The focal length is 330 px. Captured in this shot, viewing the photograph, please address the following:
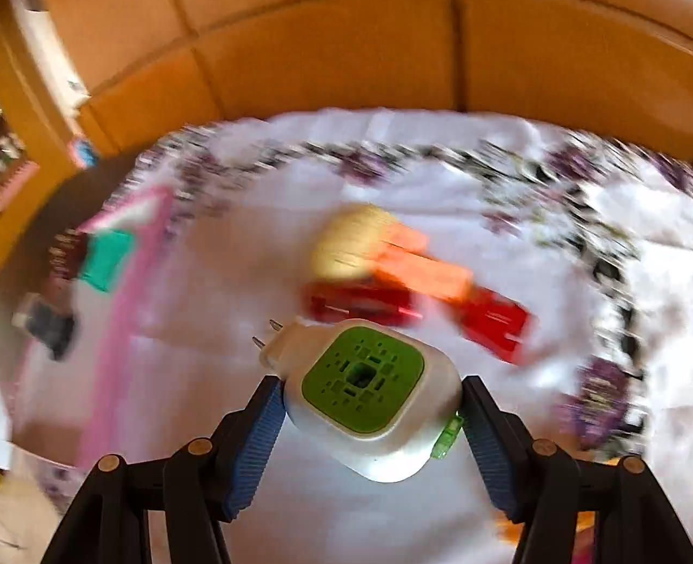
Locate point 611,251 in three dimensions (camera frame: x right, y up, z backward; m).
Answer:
(0.205, 0.026, -0.198)

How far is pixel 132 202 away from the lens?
0.338 meters

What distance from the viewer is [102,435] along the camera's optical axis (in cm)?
18.2

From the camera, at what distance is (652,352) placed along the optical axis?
148mm

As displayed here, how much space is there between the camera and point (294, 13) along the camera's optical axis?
0.327m

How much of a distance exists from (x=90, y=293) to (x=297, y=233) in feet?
0.856

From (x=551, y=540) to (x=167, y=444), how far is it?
0.225m

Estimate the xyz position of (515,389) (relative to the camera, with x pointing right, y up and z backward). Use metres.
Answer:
(0.097, -0.062, -0.166)

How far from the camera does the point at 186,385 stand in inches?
8.23

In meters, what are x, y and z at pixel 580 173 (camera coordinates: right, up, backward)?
(0.221, 0.107, -0.248)

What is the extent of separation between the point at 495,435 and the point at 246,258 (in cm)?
23.4

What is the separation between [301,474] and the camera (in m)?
0.162

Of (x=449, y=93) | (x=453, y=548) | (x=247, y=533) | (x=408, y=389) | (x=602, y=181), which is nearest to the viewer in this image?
(x=408, y=389)

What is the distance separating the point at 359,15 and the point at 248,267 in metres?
0.334

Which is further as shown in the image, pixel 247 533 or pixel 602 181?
pixel 602 181

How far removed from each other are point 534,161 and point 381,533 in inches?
12.76

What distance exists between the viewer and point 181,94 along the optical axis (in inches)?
18.80

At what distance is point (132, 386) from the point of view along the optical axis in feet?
0.708

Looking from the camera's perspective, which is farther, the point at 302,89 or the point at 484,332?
the point at 302,89

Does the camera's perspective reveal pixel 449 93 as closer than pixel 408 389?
No

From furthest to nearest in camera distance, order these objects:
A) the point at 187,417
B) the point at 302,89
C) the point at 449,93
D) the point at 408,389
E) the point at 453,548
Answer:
the point at 302,89
the point at 449,93
the point at 187,417
the point at 453,548
the point at 408,389

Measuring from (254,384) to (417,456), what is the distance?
0.135 meters

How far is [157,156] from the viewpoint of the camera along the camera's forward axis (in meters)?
0.465
